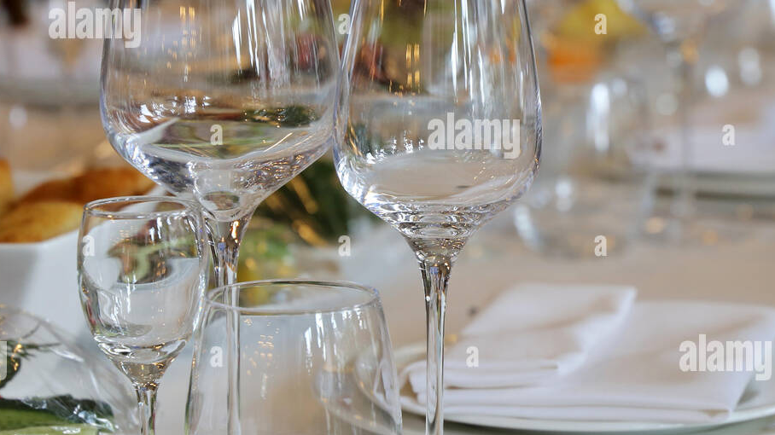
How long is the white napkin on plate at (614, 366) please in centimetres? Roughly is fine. Approximately 18 cm
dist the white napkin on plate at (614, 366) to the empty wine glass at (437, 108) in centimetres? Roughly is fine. Approximately 25 cm
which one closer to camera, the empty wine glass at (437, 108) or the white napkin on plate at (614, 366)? The empty wine glass
